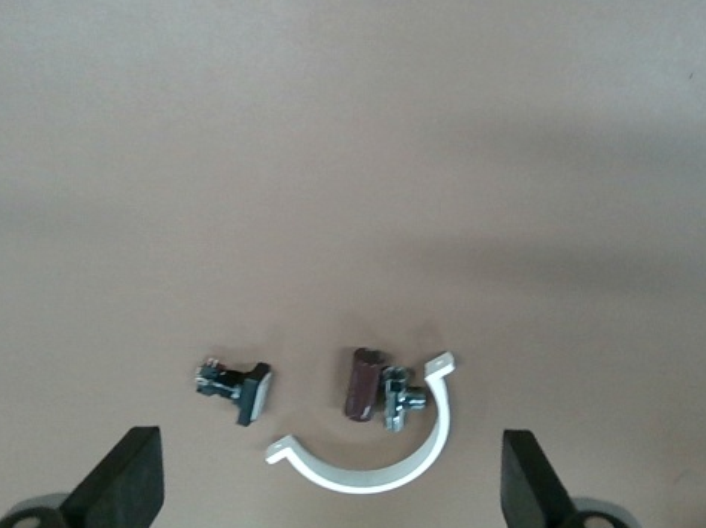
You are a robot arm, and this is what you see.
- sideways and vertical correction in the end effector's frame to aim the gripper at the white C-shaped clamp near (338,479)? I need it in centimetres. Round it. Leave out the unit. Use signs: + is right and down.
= (-2, 20)
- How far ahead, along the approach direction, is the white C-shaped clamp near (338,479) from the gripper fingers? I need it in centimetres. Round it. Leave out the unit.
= 37
